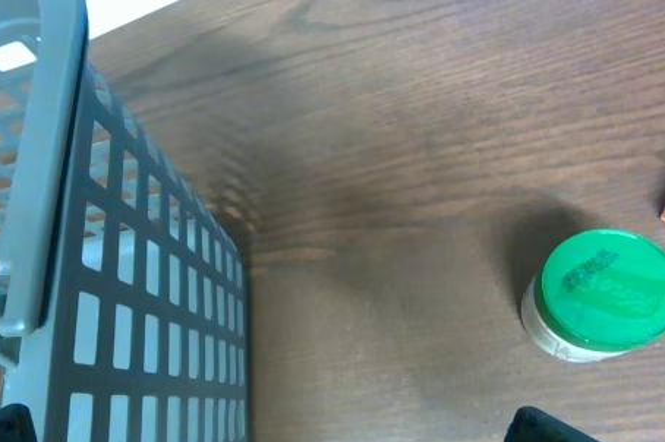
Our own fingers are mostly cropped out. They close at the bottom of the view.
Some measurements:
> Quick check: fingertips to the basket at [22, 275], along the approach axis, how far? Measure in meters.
Still 0.043 meters.
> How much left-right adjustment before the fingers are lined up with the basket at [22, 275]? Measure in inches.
2.6 inches to the left, more or less.
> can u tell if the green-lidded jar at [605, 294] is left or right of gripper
Right!
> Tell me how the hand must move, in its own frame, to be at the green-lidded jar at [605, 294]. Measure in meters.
The gripper should go 0.177 meters to the right, 0.052 meters down and 0.146 meters forward.
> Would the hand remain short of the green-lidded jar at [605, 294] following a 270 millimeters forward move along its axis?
No.
